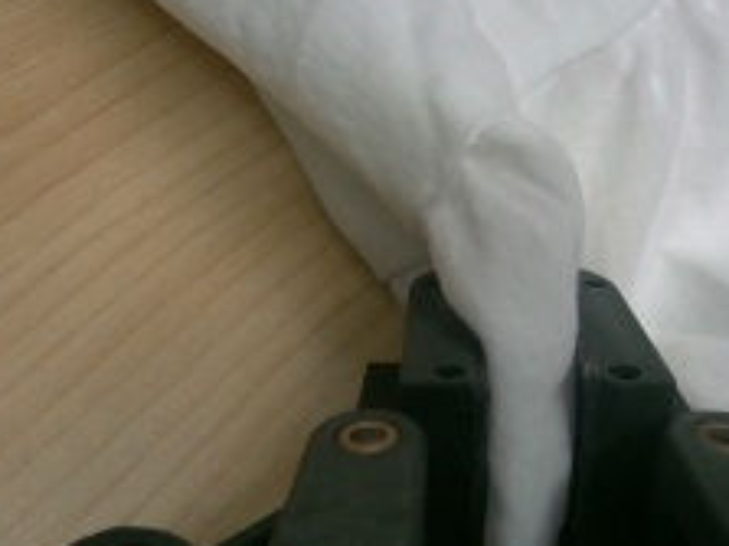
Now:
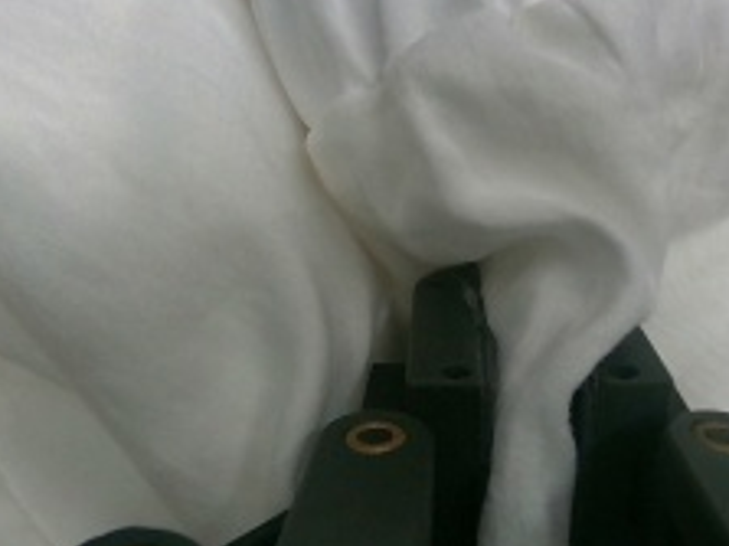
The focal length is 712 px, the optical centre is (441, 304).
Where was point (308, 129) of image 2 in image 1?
out of view
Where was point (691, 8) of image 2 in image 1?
out of view
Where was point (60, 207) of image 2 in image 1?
out of view
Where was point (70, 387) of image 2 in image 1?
out of view
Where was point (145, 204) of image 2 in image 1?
out of view
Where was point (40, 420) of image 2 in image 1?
out of view
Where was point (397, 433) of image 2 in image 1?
on the gripper
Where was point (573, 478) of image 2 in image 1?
moved
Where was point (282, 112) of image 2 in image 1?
out of view
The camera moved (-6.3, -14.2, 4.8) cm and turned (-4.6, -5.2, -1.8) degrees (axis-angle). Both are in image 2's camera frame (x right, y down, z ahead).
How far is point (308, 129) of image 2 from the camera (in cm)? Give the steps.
Same point in image 1: out of view, so can't triangulate
Depth ≈ 11.2 cm
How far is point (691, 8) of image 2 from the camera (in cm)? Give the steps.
Same point in image 1: out of view, so can't triangulate
Depth ≈ 9.7 cm
